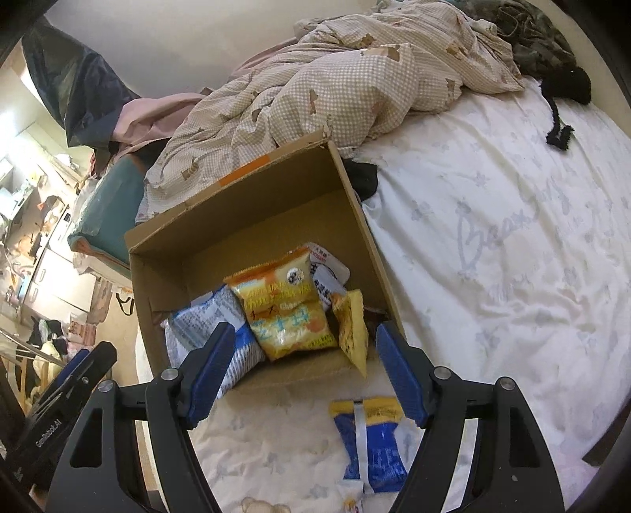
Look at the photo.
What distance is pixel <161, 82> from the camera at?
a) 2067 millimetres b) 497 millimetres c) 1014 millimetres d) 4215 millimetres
c) 1014 millimetres
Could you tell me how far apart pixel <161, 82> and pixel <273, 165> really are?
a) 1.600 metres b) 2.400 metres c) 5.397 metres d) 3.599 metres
a) 1.600 metres
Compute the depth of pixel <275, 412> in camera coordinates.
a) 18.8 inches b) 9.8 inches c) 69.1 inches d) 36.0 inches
b) 9.8 inches
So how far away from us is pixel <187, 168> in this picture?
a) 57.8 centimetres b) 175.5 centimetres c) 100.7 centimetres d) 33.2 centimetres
a) 57.8 centimetres
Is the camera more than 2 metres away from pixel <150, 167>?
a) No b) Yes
a) No
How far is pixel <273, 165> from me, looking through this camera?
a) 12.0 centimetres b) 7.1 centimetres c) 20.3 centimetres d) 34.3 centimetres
c) 20.3 centimetres
